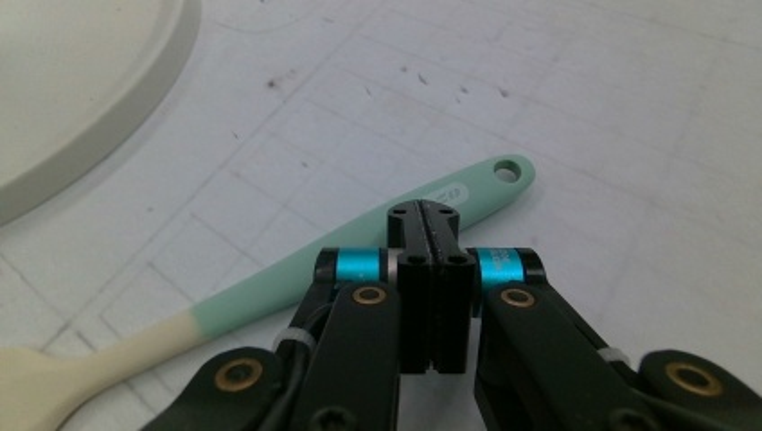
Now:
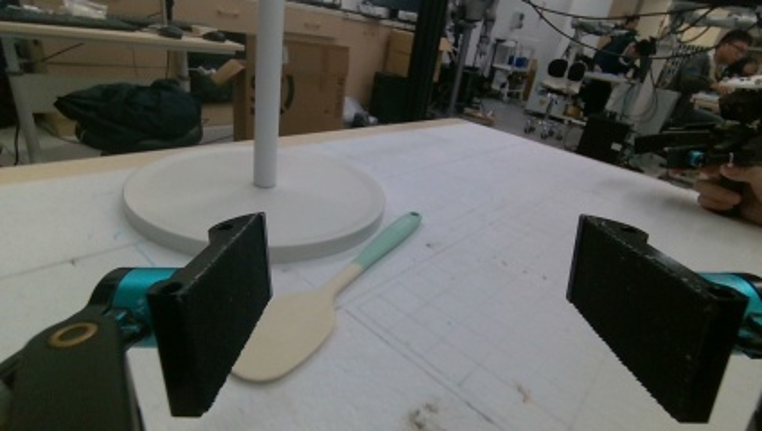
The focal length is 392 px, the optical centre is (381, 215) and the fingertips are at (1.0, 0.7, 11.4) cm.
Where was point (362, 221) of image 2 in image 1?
[142, 61]
